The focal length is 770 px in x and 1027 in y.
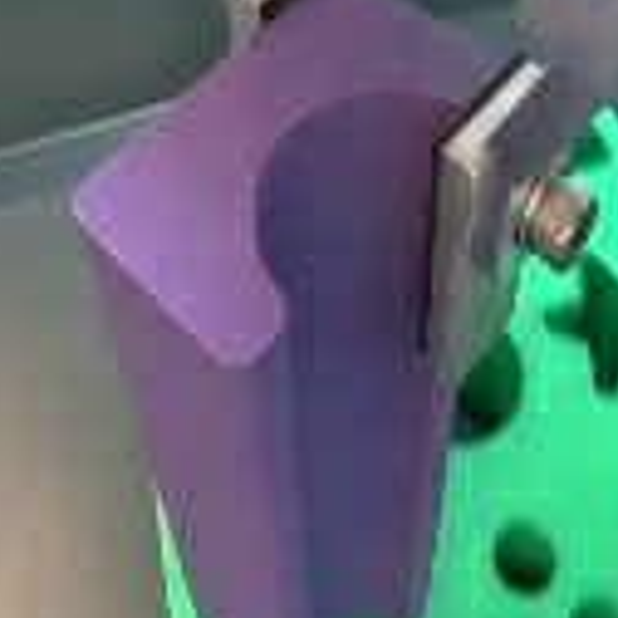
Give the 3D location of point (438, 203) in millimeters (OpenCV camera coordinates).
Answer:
(19, -12, 115)

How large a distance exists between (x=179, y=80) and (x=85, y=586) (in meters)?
0.237

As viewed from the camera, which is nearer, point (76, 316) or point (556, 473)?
point (556, 473)

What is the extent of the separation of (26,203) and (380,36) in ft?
1.141

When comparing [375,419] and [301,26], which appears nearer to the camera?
[301,26]

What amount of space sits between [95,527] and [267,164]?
247 millimetres

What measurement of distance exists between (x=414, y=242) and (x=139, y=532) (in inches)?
8.78

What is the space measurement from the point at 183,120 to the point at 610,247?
0.250 metres

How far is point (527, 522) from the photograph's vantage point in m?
0.262

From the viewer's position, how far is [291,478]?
11.7 cm

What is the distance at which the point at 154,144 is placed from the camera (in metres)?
0.116

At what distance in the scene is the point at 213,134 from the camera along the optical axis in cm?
11.6

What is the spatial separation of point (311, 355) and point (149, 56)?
0.334 m

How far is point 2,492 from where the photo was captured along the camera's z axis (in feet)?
1.108

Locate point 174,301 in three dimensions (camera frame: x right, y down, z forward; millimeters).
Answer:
(-18, -1, 103)

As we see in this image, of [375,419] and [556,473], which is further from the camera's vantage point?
[556,473]

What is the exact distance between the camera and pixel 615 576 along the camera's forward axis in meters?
0.249

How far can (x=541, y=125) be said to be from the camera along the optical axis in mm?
112

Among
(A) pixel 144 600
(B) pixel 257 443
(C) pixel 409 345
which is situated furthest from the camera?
(A) pixel 144 600

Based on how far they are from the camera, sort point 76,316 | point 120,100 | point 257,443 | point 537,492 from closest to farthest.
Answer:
point 257,443
point 537,492
point 76,316
point 120,100

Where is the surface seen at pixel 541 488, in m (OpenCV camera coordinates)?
(0.083, 0.048, 0.267)

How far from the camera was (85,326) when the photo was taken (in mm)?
382

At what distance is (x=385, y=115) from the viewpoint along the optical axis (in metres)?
0.119
